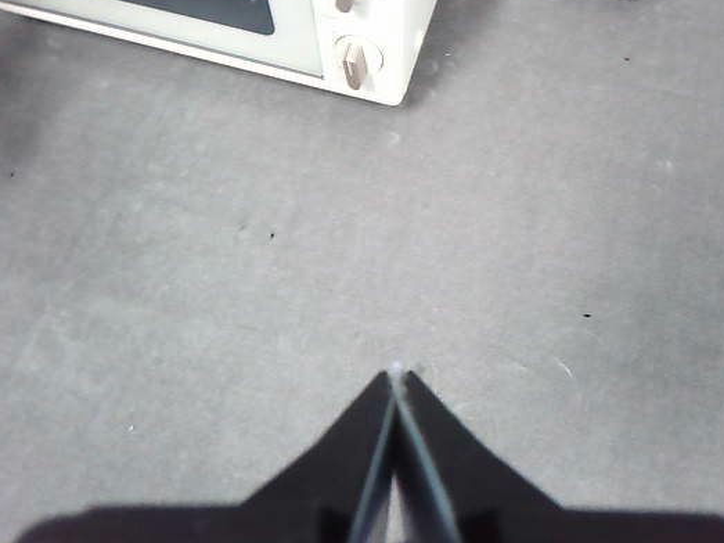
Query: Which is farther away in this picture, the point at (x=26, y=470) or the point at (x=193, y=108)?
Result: point at (x=193, y=108)
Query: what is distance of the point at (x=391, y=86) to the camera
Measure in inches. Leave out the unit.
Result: 18.8
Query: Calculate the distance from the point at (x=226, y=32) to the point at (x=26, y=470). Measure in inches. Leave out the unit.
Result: 13.3
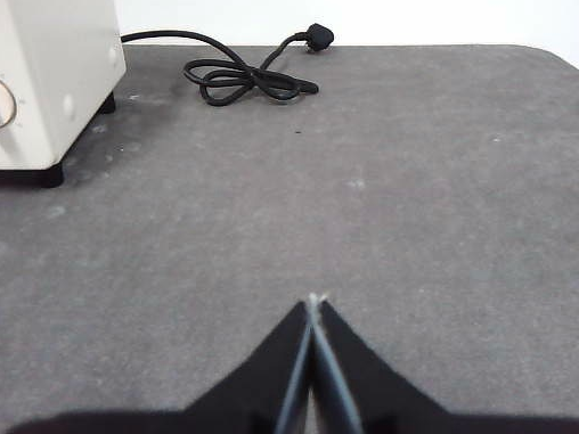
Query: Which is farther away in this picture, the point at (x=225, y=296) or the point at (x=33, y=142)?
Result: point at (x=33, y=142)
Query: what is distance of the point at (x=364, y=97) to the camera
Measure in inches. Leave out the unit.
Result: 22.4
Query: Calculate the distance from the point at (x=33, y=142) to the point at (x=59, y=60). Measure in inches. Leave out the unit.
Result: 2.6
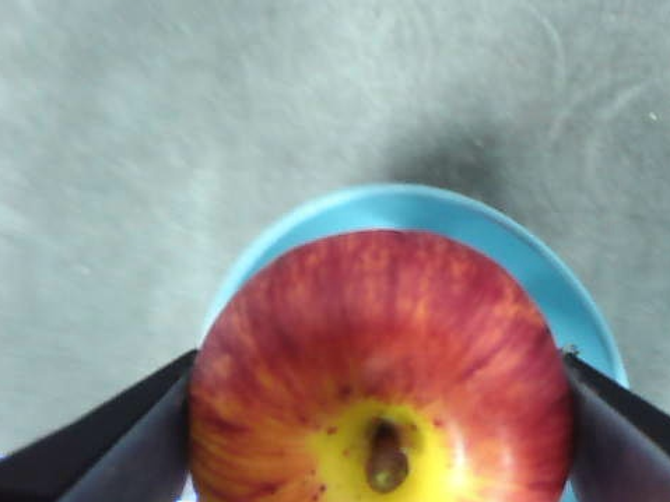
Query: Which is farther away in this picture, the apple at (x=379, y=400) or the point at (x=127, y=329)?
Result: point at (x=127, y=329)
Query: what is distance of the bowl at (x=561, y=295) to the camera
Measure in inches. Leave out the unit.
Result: 6.6
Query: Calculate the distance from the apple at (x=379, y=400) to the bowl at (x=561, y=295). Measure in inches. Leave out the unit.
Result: 3.5
